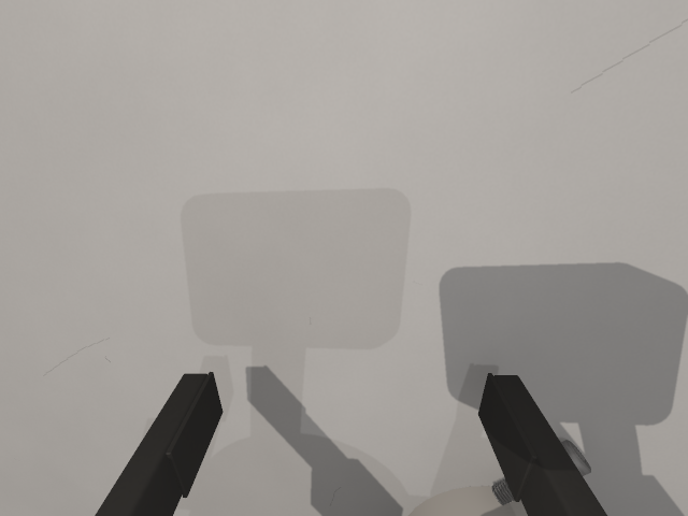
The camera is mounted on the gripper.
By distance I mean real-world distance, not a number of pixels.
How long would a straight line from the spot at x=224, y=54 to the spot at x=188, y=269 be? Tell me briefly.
Straight line: 2.4 in.
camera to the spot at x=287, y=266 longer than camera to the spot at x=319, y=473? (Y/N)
N
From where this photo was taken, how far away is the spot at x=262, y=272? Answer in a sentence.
It's 3.8 in away.
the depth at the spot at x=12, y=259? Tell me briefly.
About 4.2 in from the camera.
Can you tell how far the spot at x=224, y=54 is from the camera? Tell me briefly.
About 3.1 in.
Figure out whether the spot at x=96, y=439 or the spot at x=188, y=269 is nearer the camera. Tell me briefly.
Closer: the spot at x=188, y=269
